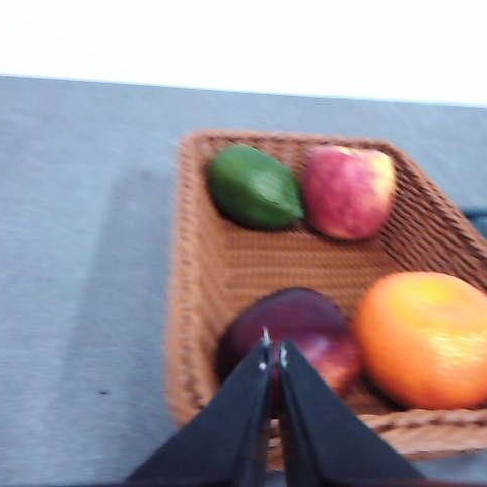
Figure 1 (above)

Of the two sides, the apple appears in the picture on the right.
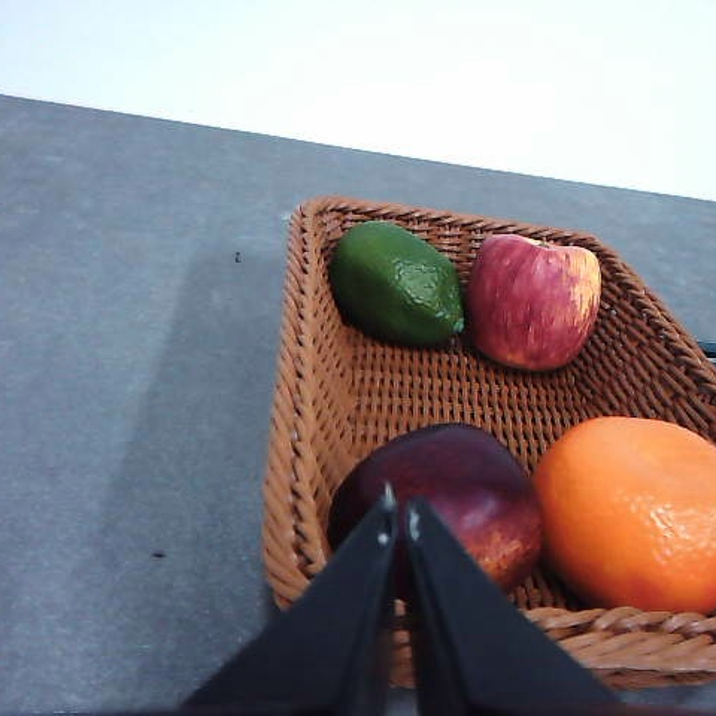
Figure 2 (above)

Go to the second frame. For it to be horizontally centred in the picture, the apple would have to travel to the left.
